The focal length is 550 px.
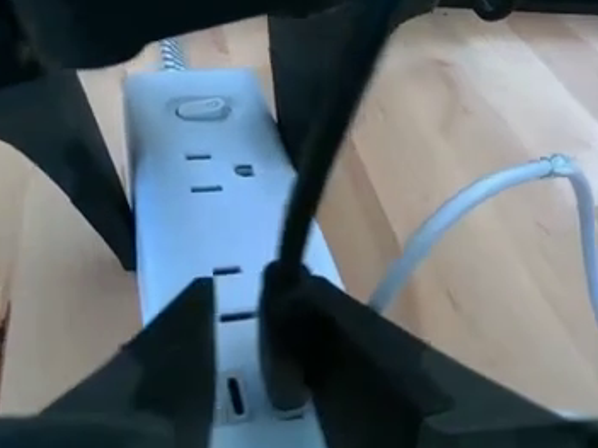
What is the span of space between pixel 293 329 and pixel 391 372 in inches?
1.31

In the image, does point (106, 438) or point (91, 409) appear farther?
point (91, 409)

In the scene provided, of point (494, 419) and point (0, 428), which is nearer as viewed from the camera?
point (0, 428)

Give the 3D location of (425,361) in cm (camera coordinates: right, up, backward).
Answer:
(1.6, -1.8, -7.5)

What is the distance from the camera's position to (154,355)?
7.0 cm

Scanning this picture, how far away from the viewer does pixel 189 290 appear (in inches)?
3.71

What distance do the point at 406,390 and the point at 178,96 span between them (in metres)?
0.14

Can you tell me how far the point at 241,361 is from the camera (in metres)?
0.12

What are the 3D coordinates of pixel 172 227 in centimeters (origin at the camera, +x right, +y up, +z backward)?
(-3.4, -0.1, -14.3)

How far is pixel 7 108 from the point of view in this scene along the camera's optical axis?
13.9 centimetres

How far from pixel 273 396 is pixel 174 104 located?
105mm

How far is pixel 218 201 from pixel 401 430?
9.6cm

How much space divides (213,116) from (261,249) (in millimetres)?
56

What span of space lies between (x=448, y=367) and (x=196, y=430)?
0.03m

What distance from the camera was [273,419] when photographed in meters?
0.11

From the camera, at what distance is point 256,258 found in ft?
0.45

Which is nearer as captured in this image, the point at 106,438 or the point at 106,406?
the point at 106,438

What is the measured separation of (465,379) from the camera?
0.234ft

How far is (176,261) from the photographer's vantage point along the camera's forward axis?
0.442 feet

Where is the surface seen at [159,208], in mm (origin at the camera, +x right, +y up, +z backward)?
(-38, 4, -146)

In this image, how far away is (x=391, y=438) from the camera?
0.07 metres
